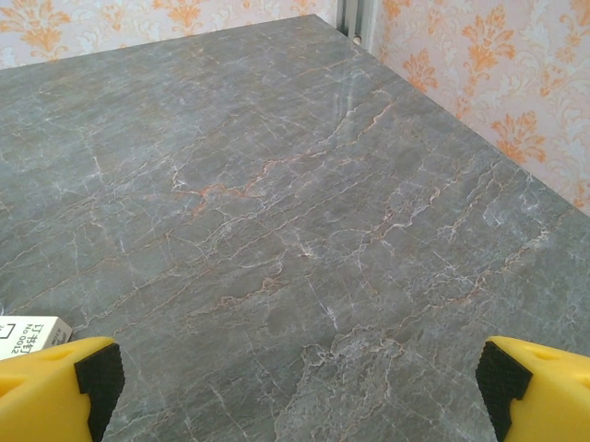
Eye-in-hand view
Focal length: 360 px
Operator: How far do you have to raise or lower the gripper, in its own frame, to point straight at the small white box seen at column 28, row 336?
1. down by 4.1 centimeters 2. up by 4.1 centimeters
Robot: 1. down by 4.1 centimeters
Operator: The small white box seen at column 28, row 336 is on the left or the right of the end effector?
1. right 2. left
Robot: 2. left
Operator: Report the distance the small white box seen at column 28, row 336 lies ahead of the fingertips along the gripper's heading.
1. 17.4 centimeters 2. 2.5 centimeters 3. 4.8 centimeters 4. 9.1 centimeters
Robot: 3. 4.8 centimeters
